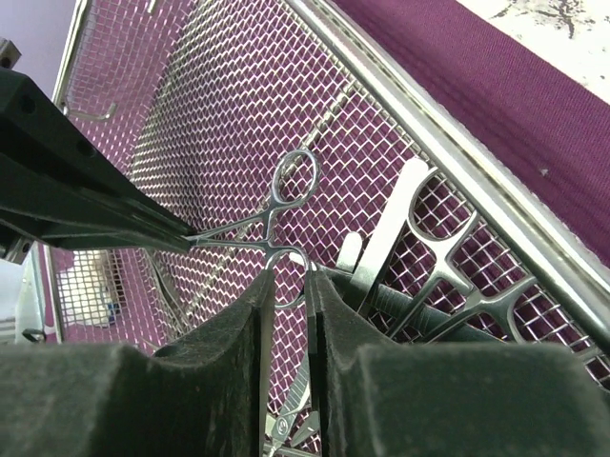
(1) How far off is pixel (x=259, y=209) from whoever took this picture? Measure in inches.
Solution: 7.9 in
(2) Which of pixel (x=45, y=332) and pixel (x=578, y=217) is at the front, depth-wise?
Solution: Pixel (x=578, y=217)
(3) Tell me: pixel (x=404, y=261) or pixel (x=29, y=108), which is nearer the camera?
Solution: Pixel (x=404, y=261)
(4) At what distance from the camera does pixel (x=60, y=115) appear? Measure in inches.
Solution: 7.0 in
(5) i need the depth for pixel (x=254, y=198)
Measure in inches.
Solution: 8.1 in
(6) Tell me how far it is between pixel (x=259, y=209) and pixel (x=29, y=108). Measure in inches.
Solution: 4.5 in
